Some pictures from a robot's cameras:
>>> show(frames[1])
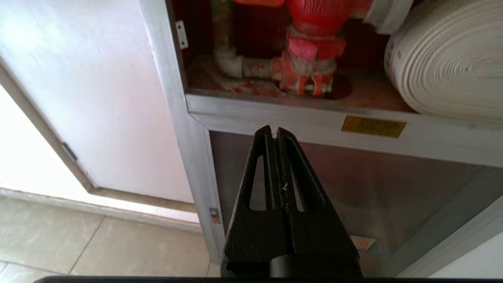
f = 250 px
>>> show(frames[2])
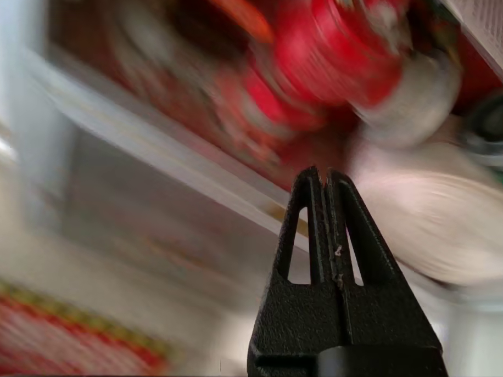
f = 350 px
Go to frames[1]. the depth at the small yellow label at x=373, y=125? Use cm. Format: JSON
{"value_cm": 39.0}
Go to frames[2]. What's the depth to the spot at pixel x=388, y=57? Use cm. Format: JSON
{"value_cm": 25.4}
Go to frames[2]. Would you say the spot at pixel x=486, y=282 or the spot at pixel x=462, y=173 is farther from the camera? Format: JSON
{"value": "spot at pixel x=486, y=282"}
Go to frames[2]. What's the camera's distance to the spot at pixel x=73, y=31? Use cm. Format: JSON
{"value_cm": 34.9}
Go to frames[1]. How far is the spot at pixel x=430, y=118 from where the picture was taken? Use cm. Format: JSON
{"value_cm": 37.6}
